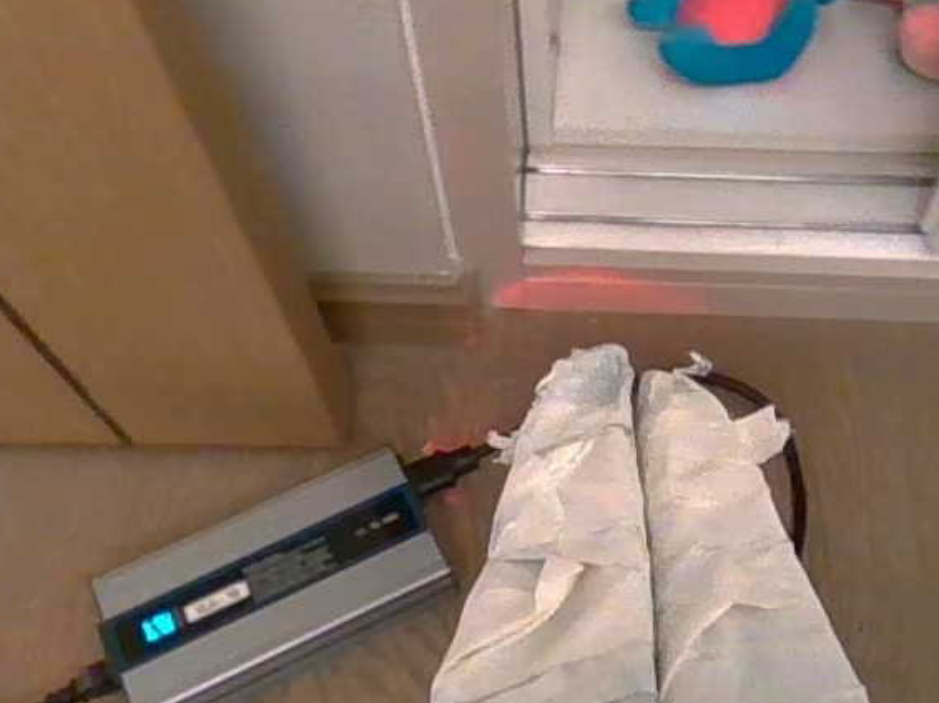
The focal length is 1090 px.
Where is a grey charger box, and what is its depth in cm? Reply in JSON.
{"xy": [321, 560], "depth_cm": 72.3}
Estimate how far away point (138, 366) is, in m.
0.686
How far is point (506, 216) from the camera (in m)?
0.754
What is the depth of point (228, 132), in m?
0.527
